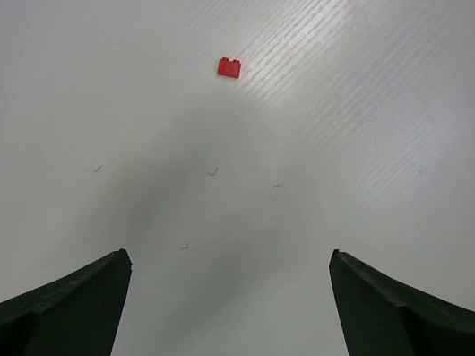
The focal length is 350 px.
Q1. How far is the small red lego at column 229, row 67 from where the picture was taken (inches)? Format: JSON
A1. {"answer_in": 9.8}

